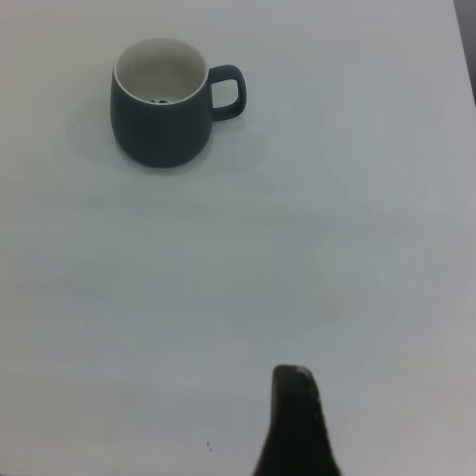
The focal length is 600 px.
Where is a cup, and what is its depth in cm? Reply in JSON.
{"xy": [164, 113], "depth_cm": 50.1}
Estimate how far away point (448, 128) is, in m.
0.599
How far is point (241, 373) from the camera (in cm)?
47.8
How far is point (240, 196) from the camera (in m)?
0.556
